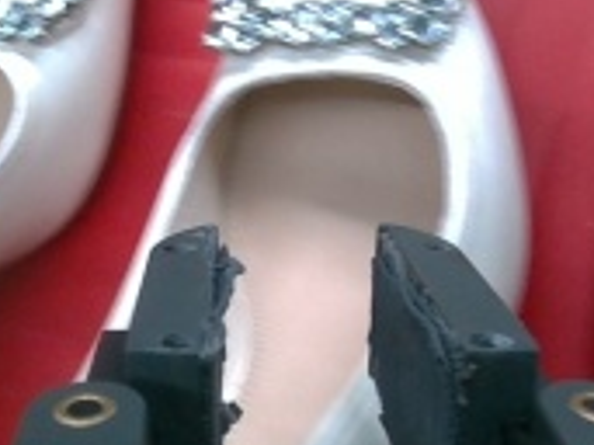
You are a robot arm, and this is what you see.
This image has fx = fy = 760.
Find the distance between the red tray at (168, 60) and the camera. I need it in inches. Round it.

9

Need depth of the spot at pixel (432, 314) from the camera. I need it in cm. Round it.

9

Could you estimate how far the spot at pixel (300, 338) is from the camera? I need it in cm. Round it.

18

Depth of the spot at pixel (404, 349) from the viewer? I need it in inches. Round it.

4

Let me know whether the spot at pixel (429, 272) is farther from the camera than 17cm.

nope

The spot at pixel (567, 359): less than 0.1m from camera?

nope

